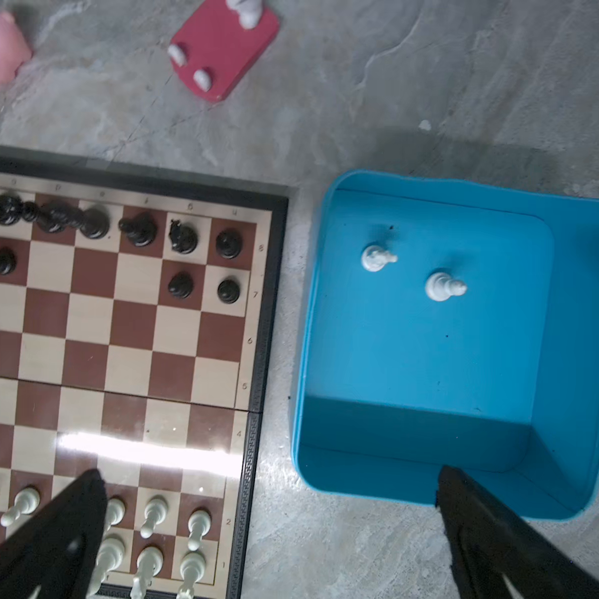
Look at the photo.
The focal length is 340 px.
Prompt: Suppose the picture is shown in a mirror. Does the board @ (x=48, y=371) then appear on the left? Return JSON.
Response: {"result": "no"}

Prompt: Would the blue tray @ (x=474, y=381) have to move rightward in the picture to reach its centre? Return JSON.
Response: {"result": "no"}

